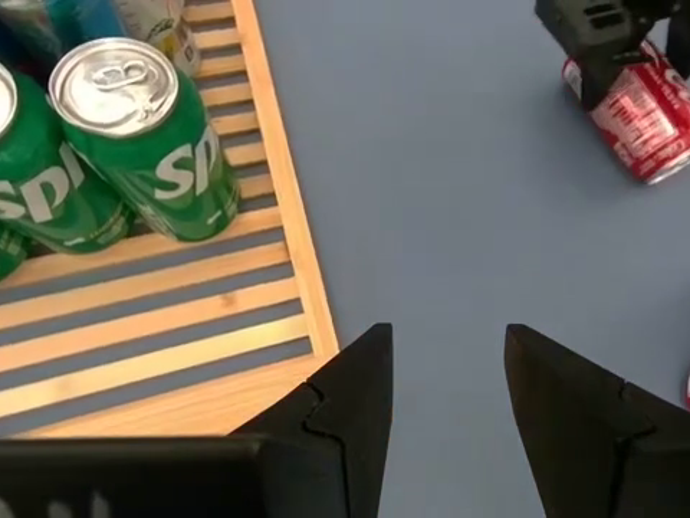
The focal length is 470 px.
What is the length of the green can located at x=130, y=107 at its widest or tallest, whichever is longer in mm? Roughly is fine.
127 mm
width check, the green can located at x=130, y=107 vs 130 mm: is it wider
no
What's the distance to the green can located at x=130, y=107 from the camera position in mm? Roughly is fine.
209 mm
